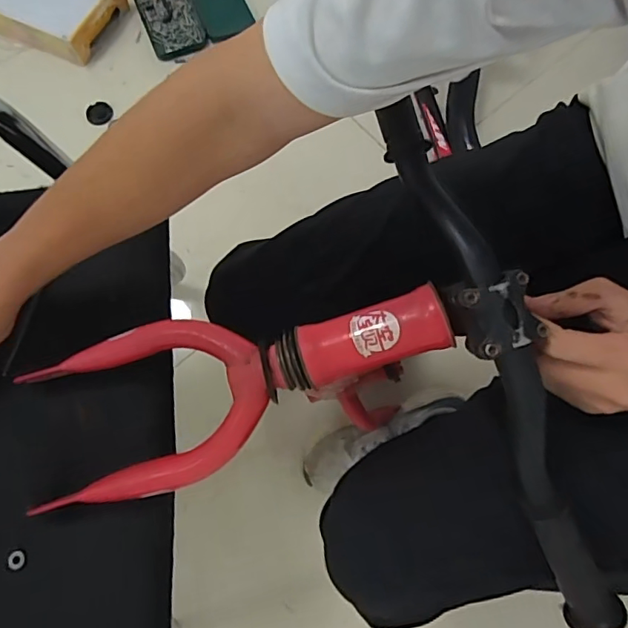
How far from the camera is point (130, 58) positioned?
3.412 ft

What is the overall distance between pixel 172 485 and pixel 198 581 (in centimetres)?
51.6

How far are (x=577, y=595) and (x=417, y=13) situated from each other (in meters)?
0.36

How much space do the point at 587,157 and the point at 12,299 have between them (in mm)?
481

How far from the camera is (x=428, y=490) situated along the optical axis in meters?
0.41

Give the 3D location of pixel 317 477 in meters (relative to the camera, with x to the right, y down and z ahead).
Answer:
(0.000, 0.234, 0.818)

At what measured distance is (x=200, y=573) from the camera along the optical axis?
2.729ft

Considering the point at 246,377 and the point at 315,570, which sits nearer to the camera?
the point at 246,377

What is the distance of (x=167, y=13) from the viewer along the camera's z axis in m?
1.07

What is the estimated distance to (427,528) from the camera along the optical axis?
1.306 feet

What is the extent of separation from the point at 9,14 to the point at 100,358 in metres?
1.06

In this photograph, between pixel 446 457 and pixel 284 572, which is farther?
pixel 284 572

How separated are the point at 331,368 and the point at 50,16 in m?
1.19

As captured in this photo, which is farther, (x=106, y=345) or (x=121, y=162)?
(x=106, y=345)

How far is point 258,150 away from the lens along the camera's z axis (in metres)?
0.30

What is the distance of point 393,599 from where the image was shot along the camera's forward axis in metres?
0.40

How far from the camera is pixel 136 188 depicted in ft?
0.98

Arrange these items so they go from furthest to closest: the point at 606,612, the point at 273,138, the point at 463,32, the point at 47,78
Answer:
1. the point at 47,78
2. the point at 606,612
3. the point at 273,138
4. the point at 463,32

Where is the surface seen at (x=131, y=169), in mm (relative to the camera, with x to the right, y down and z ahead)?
(-110, -88, 292)

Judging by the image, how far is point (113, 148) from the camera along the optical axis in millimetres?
291

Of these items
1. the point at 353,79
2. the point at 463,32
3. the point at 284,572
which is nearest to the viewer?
the point at 463,32

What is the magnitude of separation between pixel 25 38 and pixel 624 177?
1.19 m

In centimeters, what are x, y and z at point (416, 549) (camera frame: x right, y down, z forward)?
(6.8, 15.8, 39.7)
